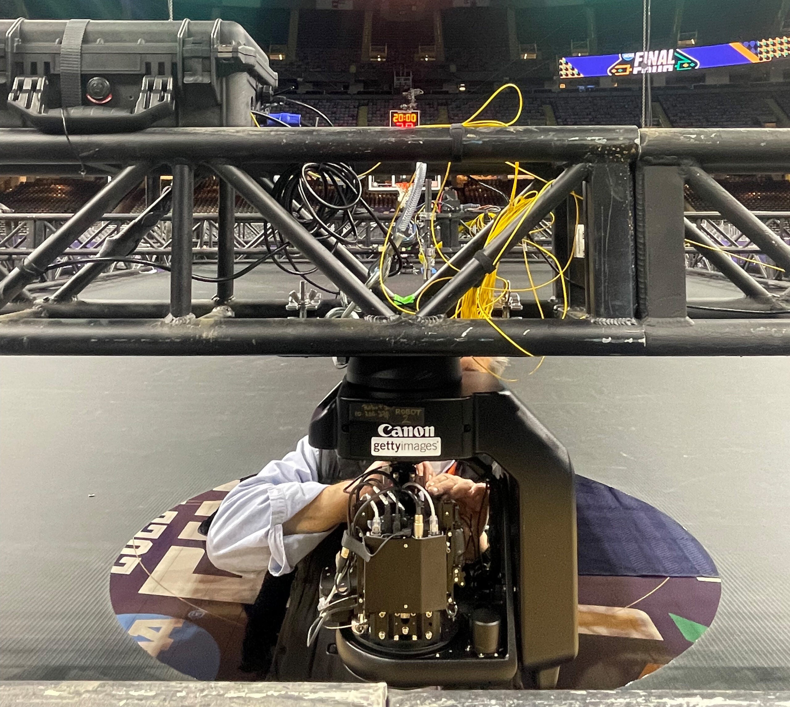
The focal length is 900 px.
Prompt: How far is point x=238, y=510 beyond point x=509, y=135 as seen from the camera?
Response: Looks like 1.4ft.

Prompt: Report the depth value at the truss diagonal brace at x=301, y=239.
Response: Estimated at 5.5ft.

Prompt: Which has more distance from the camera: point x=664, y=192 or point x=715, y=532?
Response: Point x=715, y=532 is farther.

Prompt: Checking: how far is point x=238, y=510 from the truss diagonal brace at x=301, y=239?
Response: The distance is about 2.3ft.

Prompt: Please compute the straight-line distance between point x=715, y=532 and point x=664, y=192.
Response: approx 4.0ft

